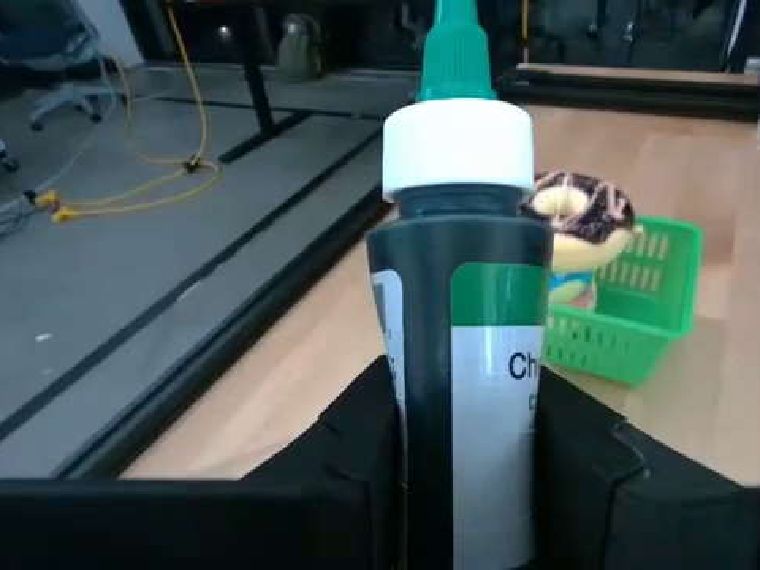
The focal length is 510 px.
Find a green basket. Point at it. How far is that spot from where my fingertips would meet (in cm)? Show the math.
Where the fingertips would meet: pixel (454, 379), depth ≈ 11.0 cm
Green basket: pixel (608, 341), depth ≈ 28.4 cm
Forward = object depth - fingertip depth = 28.4 - 11.0 = 17.4 cm
Right of the fingertips ≈ 10.2 cm
Down from the fingertips ≈ 0.9 cm
Straight-line distance = sqrt(forward^2 + right^2 + down^2) = sqrt(17.4^2 + 10.2^2 + 0.9^2) = 20.2 cm
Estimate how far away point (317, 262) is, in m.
0.417
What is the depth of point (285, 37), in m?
3.731
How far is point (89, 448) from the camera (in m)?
0.285
